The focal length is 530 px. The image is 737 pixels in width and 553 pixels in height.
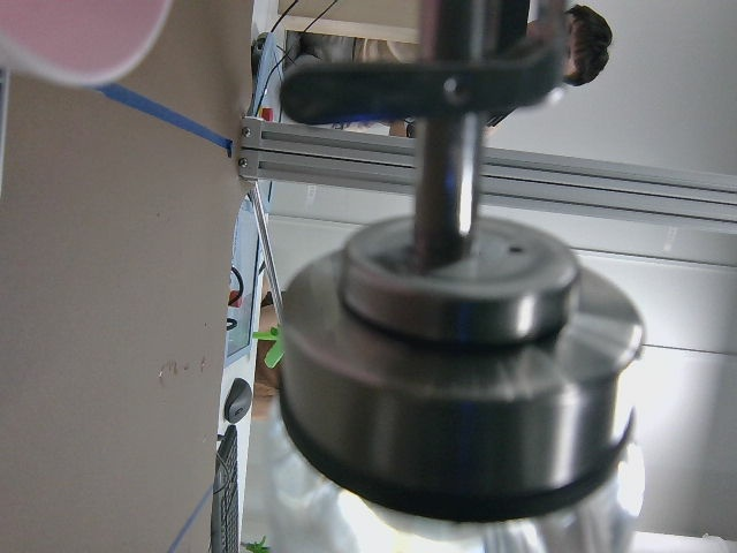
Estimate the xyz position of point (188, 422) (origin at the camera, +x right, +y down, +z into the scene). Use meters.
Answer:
(-0.179, 0.146, 0.526)

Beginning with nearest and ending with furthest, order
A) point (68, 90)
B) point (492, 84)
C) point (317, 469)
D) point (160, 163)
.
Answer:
point (492, 84) < point (317, 469) < point (68, 90) < point (160, 163)

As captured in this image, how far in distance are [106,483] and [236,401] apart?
0.75m

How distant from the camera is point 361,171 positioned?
57.5 centimetres

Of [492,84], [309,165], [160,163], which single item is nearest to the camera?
[492,84]

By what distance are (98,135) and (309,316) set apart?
215 mm

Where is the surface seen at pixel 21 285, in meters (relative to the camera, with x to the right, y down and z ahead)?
(-0.165, 0.005, 0.251)

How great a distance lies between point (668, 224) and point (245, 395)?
85.7 cm

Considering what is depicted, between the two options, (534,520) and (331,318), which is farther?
(331,318)

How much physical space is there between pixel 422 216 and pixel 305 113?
0.172 feet

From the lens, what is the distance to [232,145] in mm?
548

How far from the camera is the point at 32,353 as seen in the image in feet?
0.87

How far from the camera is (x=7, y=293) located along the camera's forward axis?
0.24 metres

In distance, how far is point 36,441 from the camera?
277 mm

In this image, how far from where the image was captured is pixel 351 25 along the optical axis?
3.882ft

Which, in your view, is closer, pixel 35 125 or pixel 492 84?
pixel 492 84

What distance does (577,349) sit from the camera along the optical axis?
0.15 metres

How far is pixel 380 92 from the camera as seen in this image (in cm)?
12.3

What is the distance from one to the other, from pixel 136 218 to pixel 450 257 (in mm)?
275

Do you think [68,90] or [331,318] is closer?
[331,318]

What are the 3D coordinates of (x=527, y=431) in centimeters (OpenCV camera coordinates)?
(4.0, 3.9, 13.4)

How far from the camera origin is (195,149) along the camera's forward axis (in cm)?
46.2
